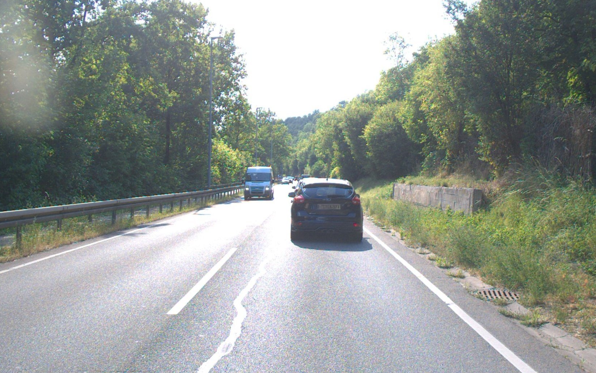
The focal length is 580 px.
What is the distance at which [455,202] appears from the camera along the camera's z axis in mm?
18458

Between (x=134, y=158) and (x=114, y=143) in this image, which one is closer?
(x=114, y=143)

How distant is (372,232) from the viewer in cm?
1627

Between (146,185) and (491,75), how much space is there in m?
23.3

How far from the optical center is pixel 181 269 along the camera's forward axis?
9598 millimetres

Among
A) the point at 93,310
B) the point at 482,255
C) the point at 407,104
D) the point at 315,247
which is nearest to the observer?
the point at 93,310

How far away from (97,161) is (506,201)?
65.1 feet

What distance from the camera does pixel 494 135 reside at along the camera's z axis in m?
19.1

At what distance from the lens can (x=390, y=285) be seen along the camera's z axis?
8.36 metres

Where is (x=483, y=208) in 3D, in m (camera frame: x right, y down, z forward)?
(5.21, 0.59, 16.25)

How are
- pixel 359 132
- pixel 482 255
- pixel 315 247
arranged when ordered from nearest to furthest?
pixel 482 255
pixel 315 247
pixel 359 132

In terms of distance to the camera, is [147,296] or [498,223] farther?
[498,223]

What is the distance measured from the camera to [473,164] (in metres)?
24.5

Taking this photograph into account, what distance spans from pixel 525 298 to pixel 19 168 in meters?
16.2

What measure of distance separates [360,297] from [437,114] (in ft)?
71.8

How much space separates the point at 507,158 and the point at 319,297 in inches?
538

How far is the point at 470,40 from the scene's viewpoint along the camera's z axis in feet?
61.9

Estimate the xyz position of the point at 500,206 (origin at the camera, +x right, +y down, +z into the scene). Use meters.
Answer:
(5.24, 0.49, 14.96)

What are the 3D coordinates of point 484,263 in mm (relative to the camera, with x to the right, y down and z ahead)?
(3076, 1213, 9553)

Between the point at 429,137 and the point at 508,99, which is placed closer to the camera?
the point at 508,99

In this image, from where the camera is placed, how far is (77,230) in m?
15.2

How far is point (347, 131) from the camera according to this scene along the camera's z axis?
55308 mm

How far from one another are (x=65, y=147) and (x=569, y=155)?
63.0 feet
